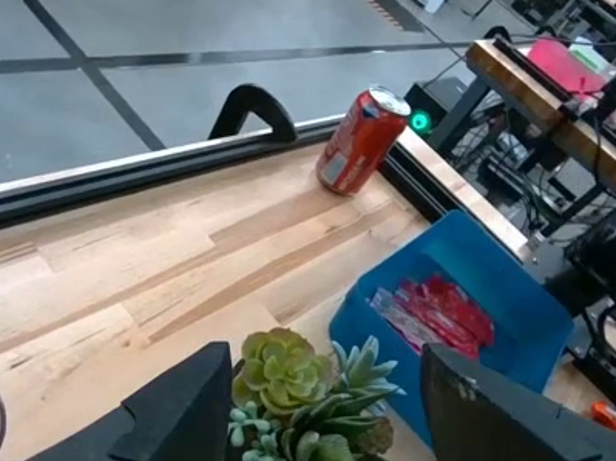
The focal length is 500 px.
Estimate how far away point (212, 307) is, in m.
0.428
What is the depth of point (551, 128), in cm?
146.9
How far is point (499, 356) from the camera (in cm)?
56.4
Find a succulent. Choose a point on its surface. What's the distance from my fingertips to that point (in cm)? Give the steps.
Where the fingertips would meet: at (332, 369), depth ≈ 11.0 cm
Succulent: at (284, 376), depth ≈ 31.9 cm
Ahead = object depth - fingertip depth = 31.9 - 11.0 = 20.9 cm
Right of the fingertips ≈ -1.1 cm
Down from the fingertips ≈ 4.1 cm
Total distance = √(ahead² + right² + down²) = √(20.9² + (-1.1)² + 4.1²) = 21.3 cm
